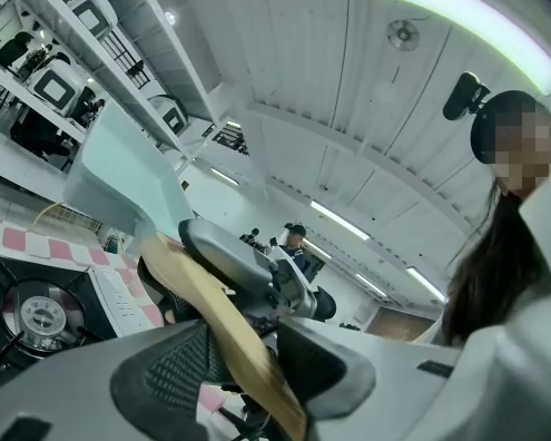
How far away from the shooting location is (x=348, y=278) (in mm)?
5134

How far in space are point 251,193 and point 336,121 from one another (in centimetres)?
336.2

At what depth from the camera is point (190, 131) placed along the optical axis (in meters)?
1.61

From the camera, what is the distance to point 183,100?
1288 millimetres

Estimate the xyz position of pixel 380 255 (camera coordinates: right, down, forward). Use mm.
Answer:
(2394, 740, 3571)

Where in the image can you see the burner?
(41, 316)

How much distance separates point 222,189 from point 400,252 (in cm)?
489.5

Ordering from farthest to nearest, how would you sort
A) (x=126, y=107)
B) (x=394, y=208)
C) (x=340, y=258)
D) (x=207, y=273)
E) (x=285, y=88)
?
(x=340, y=258) → (x=394, y=208) → (x=285, y=88) → (x=126, y=107) → (x=207, y=273)

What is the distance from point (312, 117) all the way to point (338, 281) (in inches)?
185.64

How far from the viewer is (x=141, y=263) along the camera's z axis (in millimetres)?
99

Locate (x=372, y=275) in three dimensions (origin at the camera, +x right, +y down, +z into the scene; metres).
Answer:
(3.003, 1.603, 4.761)

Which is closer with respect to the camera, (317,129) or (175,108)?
(175,108)

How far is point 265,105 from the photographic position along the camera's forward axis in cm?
224.8

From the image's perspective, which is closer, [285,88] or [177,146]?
[177,146]

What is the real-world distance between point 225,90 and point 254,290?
2455mm

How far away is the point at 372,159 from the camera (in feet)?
6.18

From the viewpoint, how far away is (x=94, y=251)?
0.34 metres

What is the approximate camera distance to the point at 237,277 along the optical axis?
11.1 cm
